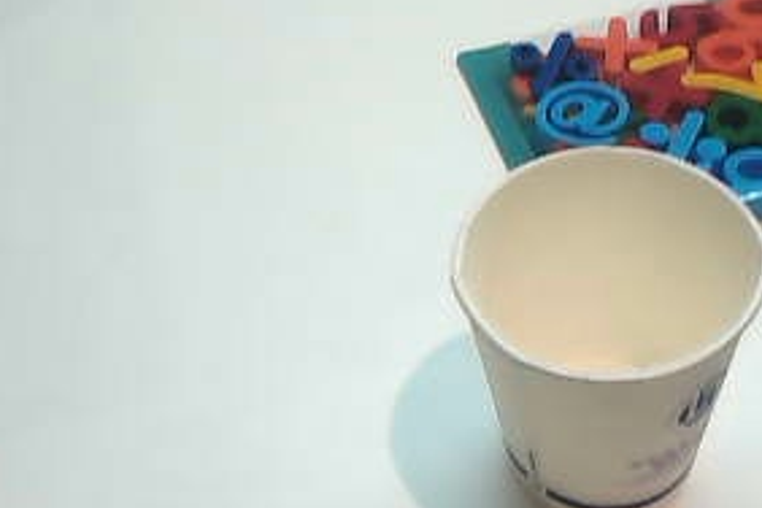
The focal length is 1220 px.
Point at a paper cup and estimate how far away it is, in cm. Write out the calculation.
Location: (606, 266)
Edges: (522, 478), (658, 154)
Apparent size = sqrt((658 - 522)**2 + (478 - 154)**2) = 351 px
Real size ~ 9.5 cm
Depth = focal length * real size / apparent size = 1220 * 9.5 / 351 = 33.0 cm
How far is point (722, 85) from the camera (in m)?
0.440
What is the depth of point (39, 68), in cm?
49.4
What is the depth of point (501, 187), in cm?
31.3
